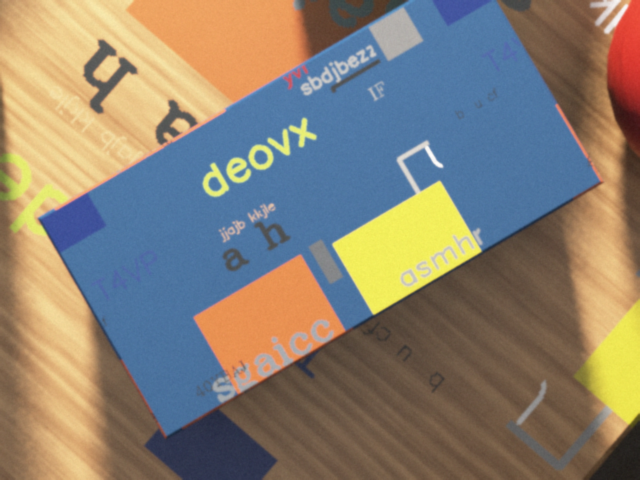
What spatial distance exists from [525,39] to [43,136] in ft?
0.507

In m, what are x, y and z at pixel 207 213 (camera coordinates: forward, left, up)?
(0.379, 0.029, 0.007)

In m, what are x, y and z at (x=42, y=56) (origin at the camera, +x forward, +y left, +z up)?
(0.456, 0.087, 0.058)

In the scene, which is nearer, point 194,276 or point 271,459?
point 194,276

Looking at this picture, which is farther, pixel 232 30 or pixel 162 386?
pixel 232 30

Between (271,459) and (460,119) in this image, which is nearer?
(460,119)

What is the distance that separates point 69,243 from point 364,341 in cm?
11.3

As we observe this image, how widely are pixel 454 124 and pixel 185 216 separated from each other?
0.074m

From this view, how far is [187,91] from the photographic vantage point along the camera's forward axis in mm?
456

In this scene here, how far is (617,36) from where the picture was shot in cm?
41.8

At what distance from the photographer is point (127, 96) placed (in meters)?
0.456

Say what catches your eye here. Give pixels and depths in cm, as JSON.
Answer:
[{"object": "box", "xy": [318, 203], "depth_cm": 37.9}]

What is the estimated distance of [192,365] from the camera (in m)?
0.378

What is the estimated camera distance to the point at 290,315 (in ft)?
1.241

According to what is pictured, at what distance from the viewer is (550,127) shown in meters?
0.380

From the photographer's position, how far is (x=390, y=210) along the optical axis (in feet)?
1.244

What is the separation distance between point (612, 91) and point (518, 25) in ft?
0.161

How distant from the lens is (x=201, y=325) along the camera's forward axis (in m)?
0.378
